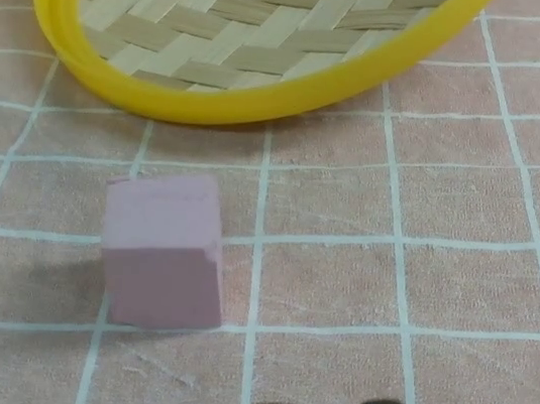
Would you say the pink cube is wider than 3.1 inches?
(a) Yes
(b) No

b

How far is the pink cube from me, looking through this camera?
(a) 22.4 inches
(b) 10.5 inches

b

